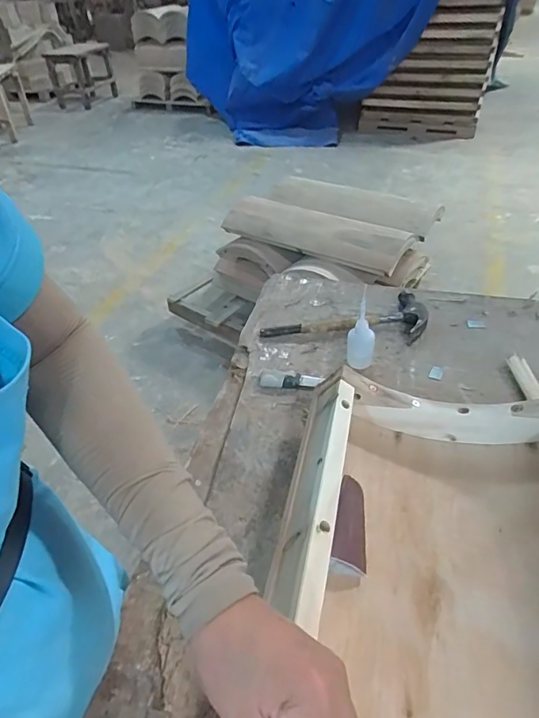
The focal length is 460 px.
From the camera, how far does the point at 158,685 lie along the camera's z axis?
363 millimetres

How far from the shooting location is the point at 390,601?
0.384 m

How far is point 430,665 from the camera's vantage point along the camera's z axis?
13.81 inches

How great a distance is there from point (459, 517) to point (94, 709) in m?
0.331

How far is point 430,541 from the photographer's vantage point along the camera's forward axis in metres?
0.420

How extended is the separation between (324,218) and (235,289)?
488 mm

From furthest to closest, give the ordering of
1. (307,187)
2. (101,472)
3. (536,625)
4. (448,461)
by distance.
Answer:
1. (307,187)
2. (448,461)
3. (536,625)
4. (101,472)

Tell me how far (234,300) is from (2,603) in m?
1.778

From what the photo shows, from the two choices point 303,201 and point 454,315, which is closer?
point 454,315

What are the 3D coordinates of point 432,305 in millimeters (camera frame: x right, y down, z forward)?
(247, -81, 701)

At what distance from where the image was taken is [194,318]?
199.7 centimetres

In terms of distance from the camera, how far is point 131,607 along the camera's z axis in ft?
1.321

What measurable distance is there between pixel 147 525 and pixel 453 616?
26.3 centimetres

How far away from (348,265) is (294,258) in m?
0.225

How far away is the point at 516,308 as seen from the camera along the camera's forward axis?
0.686 metres

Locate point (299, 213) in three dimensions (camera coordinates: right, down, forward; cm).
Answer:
(11.0, -53.9, 171.4)

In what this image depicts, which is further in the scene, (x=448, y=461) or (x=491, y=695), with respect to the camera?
(x=448, y=461)

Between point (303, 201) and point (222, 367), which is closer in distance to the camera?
point (222, 367)

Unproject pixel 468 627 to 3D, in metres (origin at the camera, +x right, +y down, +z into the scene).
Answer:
(0.157, 0.212, 0.366)

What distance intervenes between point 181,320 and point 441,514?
68.52 inches

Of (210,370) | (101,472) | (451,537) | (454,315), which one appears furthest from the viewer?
(210,370)

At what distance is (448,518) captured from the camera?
17.17 inches

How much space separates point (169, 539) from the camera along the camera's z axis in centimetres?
27.6
